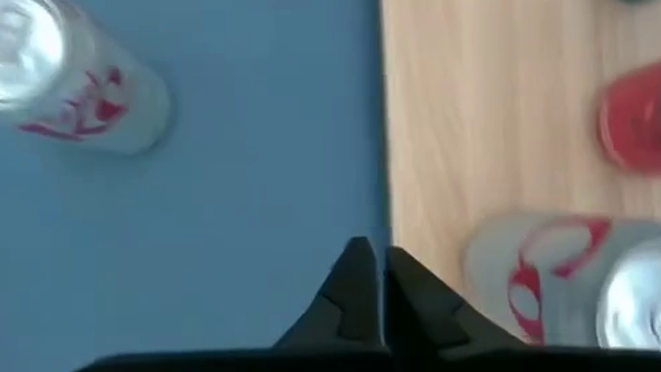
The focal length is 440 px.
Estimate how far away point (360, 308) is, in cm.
7.1
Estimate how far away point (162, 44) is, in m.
0.301
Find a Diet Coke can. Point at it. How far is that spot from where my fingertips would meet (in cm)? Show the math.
Where the fingertips would meet: pixel (382, 265), depth ≈ 10.9 cm
Diet Coke can: pixel (27, 60), depth ≈ 17.6 cm
Forward = object depth - fingertip depth = 17.6 - 10.9 = 6.7 cm
Right of the fingertips ≈ -13.7 cm
Down from the fingertips ≈ -7.1 cm
Straight-line distance = √(forward² + right² + down²) = √(6.7² + (-13.7)² + (-7.1)²) = 16.8 cm
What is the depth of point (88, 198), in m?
0.296
